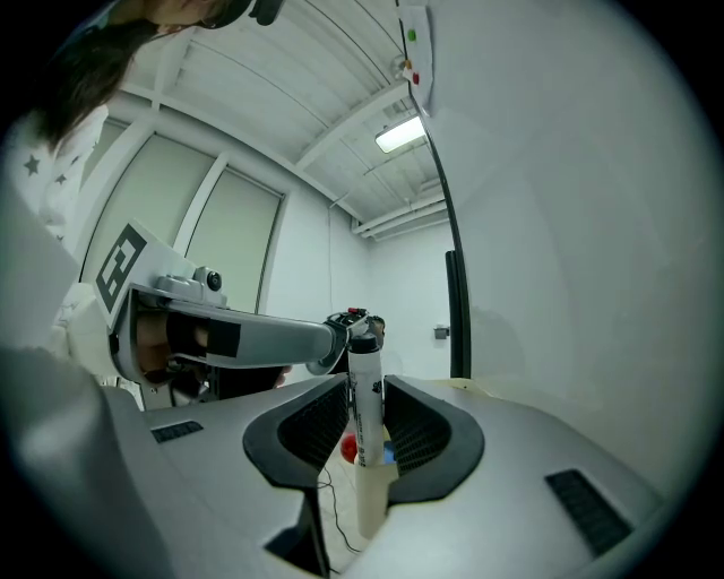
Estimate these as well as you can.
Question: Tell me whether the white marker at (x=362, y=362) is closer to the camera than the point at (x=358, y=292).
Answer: yes

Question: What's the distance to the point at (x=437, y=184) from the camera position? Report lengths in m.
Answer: The depth is 1.881 meters.

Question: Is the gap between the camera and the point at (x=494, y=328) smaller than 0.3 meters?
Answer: yes

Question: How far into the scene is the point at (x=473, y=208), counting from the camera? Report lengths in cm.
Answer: Close to 15.2 centimeters.

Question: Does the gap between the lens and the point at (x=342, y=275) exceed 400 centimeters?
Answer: no

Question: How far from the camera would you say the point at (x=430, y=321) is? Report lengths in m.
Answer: 2.070 meters from the camera.

